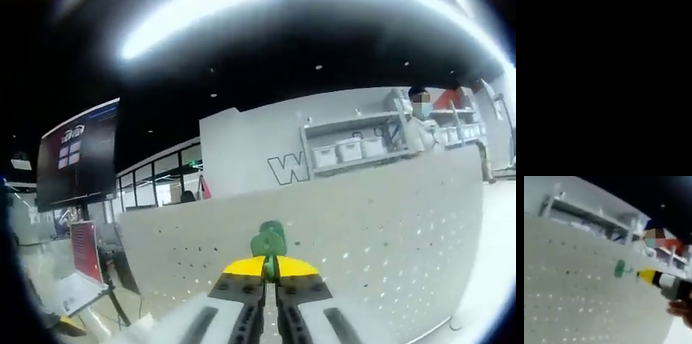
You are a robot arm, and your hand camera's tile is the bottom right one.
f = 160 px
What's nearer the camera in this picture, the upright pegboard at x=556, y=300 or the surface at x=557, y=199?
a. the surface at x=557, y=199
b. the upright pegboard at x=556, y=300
b. the upright pegboard at x=556, y=300
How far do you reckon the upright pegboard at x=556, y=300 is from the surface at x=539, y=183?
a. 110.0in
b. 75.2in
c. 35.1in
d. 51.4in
a. 110.0in
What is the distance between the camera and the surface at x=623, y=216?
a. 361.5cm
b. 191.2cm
a. 361.5cm
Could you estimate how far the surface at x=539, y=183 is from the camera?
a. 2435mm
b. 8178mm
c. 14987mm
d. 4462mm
a. 2435mm
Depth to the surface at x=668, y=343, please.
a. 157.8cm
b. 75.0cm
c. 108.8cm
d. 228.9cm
b. 75.0cm
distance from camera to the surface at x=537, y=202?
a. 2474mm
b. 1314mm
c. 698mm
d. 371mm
a. 2474mm
